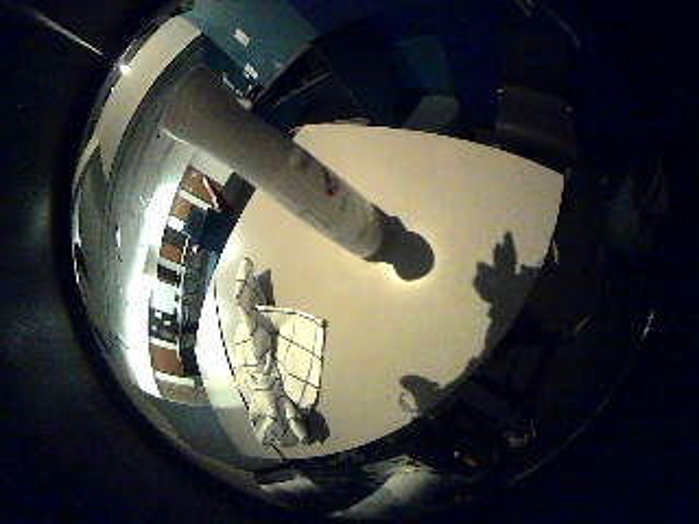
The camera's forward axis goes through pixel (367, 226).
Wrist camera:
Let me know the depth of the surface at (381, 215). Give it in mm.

Roughly 251 mm.

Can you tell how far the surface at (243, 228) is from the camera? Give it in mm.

545 mm, roughly.

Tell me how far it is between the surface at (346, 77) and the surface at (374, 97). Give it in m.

About 0.257 m.

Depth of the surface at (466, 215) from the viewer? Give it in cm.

I'd estimate 18.8 cm.

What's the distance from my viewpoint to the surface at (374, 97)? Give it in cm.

Maybe 93.7 cm.

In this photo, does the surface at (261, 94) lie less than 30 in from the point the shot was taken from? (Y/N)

N.

